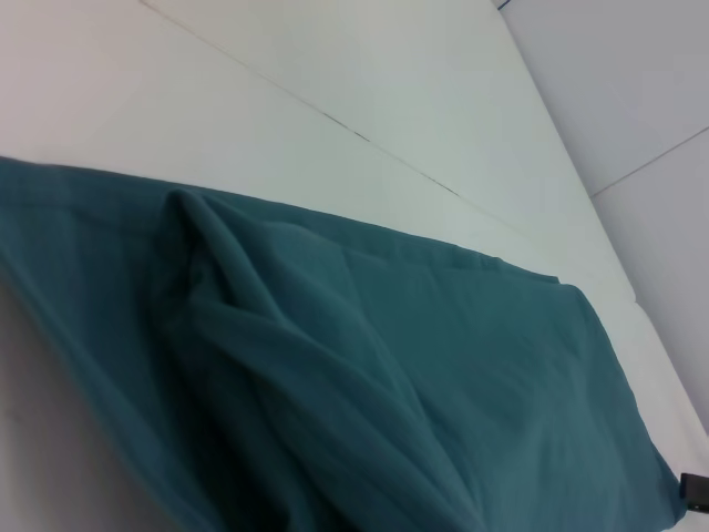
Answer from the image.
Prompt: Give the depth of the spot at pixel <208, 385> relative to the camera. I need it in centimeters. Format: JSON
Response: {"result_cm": 24.2}

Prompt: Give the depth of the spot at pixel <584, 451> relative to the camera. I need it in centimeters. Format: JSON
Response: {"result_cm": 43.4}

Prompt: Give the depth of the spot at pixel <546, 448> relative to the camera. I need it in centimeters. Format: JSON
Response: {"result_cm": 40.0}

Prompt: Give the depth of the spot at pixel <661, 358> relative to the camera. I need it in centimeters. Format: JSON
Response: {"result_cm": 82.6}

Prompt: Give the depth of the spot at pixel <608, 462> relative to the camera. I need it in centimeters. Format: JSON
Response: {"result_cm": 45.8}

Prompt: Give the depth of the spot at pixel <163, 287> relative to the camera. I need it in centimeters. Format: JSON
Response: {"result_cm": 25.2}

